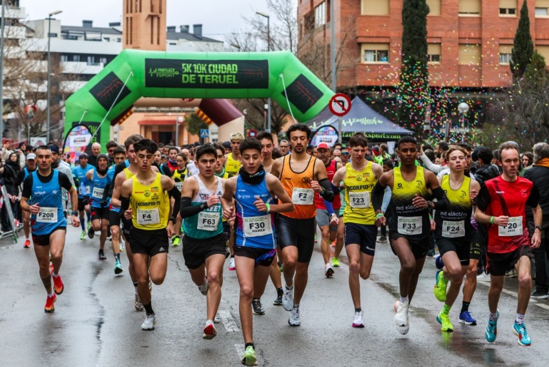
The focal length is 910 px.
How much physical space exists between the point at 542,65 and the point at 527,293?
28222 mm

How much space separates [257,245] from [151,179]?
169 centimetres

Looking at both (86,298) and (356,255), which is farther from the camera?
(86,298)

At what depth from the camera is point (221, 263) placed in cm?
856

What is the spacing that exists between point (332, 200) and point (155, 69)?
64.6 feet

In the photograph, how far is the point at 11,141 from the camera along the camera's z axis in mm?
63969

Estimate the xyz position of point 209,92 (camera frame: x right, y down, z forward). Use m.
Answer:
(-2.07, -2.89, 29.05)

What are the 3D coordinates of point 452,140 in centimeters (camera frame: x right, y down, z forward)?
(622, -150, 3186)

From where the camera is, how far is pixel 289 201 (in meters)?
8.30

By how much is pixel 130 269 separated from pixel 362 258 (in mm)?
2628

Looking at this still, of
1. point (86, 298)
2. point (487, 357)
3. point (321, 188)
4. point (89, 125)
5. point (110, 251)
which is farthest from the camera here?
point (89, 125)

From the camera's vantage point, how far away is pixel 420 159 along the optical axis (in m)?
14.4

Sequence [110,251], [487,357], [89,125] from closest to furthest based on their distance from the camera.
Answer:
[487,357], [110,251], [89,125]

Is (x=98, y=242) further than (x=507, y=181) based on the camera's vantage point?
Yes

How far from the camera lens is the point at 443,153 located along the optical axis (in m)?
13.6

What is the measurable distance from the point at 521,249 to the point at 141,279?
362cm

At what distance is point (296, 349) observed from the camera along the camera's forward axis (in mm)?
8070

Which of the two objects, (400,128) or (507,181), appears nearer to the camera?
(507,181)

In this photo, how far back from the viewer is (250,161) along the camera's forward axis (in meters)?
8.12

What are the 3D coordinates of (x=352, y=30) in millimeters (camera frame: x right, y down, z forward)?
(4450, -8698, 51656)

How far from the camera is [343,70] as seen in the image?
51188 millimetres

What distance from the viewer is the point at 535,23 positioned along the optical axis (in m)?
52.3

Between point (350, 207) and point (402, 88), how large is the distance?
3566cm
